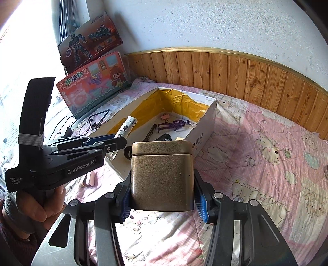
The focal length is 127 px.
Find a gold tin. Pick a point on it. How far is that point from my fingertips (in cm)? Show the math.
Where the fingertips would meet: at (164, 173), depth ≈ 12.9 cm
Gold tin: at (161, 174), depth ≈ 8.5 cm
Ahead = object depth − fingertip depth = 8.5 − 12.9 = -4.4 cm
Right of the fingertips ≈ -0.2 cm
Down from the fingertips ≈ -1.2 cm
Total distance = √(ahead² + right² + down²) = √((-4.4)² + (-0.2)² + (-1.2)²) = 4.6 cm
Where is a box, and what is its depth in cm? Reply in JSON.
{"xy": [205, 124], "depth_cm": 29.0}
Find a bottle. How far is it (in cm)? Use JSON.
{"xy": [128, 127], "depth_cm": 20.4}
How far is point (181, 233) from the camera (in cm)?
20.7
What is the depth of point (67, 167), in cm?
8.3
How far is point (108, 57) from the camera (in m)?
0.661
